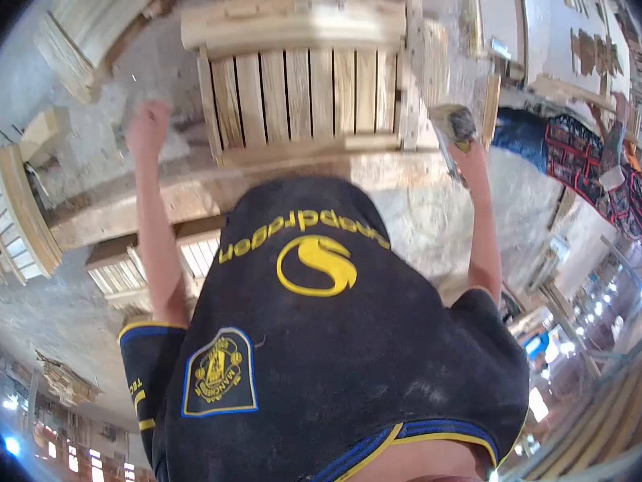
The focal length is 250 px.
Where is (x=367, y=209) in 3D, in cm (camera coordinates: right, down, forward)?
(8.3, -5.6, 43.2)

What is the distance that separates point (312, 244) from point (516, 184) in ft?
8.076

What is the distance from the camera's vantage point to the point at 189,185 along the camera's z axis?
1.660ft

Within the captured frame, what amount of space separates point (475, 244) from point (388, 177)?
28.2 centimetres

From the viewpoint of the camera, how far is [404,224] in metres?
1.773

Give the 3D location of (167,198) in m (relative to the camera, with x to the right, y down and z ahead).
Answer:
(-0.373, -0.103, 0.508)

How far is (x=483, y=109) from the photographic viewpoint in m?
0.553

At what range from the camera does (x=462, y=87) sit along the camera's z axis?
51.0 cm

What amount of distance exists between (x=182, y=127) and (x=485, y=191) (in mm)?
661

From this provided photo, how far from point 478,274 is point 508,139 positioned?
101.6 cm

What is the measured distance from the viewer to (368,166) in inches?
22.59

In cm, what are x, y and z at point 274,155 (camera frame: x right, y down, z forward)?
(-10.6, -19.3, 52.9)

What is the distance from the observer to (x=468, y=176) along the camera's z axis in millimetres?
426

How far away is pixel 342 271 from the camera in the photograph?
224 millimetres

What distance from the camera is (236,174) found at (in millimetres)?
518

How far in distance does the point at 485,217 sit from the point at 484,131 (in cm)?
40.5

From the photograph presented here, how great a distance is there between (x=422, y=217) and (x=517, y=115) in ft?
3.470

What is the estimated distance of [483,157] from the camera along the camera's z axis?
40.1 centimetres
